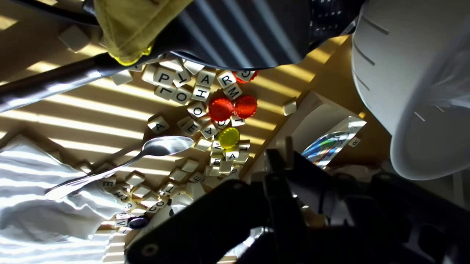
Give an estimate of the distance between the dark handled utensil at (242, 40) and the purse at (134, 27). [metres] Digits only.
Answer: 0.116
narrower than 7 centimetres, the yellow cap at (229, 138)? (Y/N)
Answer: Y.
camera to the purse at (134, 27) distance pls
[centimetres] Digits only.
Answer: 15.1
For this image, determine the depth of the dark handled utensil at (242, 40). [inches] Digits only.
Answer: 9.7
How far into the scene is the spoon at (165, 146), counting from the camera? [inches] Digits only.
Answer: 13.2
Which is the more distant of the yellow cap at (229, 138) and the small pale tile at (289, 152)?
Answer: yellow cap
